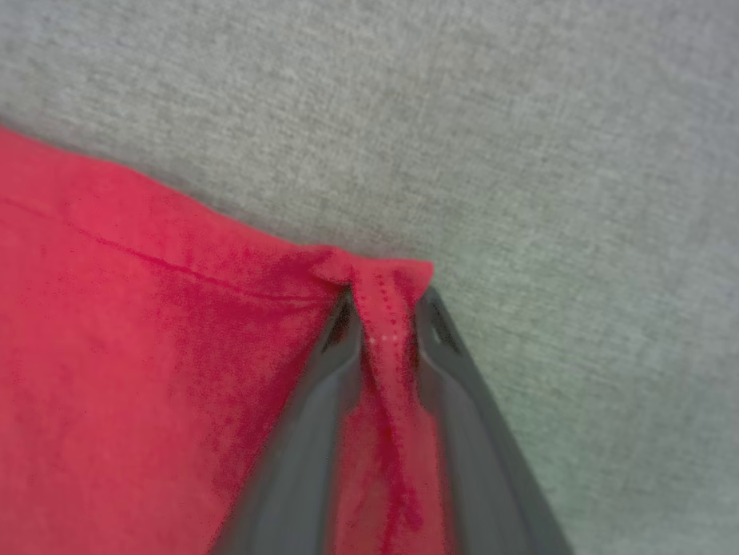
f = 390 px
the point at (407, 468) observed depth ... 92 mm
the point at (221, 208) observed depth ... 82 mm
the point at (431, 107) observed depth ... 84 mm
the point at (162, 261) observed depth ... 80 mm
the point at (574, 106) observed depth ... 88 mm
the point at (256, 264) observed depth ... 81 mm
